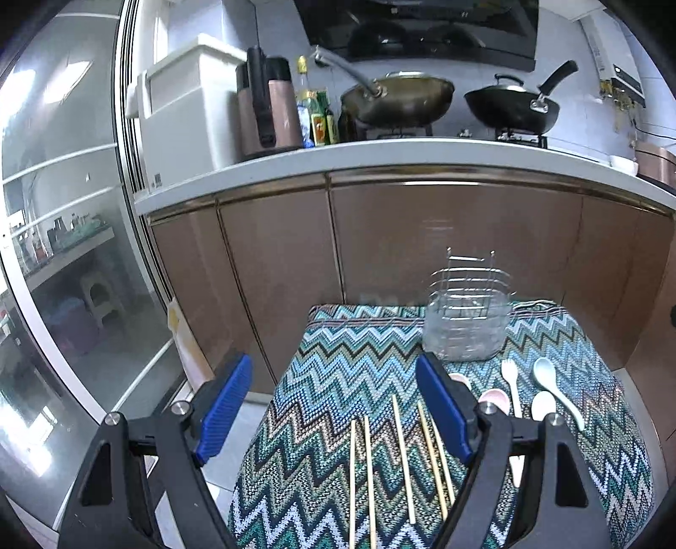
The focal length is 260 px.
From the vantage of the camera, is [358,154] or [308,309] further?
[308,309]

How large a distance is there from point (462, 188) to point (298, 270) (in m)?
0.378

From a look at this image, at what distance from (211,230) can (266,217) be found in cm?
15.3

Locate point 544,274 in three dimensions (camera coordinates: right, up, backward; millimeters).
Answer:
(480, 23, -450)

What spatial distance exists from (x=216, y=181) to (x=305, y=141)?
0.292 metres

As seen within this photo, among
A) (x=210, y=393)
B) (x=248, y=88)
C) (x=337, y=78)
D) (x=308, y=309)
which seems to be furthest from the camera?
(x=337, y=78)

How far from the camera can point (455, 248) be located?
0.471m

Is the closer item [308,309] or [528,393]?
[528,393]

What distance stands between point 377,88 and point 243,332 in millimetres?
717

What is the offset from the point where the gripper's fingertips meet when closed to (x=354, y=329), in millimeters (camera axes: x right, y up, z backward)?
(39, -52, -365)

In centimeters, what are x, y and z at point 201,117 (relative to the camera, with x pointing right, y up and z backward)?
(-28.9, 36.2, -42.0)

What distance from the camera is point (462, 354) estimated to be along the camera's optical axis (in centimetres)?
37.0

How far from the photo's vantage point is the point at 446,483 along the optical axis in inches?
8.39

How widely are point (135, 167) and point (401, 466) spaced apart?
3.554 feet

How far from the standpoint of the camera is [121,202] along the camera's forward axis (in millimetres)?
662

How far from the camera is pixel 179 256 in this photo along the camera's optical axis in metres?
0.609

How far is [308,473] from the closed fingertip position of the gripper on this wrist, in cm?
23.2

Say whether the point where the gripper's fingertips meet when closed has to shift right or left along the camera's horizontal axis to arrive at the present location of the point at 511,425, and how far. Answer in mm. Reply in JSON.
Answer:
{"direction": "right", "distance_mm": 56}

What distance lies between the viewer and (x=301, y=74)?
2.015ft

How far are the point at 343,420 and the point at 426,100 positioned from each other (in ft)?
2.334

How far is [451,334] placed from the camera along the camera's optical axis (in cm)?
35.6

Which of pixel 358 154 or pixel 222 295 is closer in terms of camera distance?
pixel 358 154

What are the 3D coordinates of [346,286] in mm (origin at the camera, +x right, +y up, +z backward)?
(26, -6, -562)

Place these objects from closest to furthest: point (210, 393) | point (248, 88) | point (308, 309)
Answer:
point (210, 393)
point (248, 88)
point (308, 309)

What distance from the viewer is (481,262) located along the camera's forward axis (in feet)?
1.553

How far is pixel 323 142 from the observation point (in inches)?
28.54

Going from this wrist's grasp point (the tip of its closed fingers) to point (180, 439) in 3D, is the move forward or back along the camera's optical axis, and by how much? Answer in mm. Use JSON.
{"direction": "back", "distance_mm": 74}
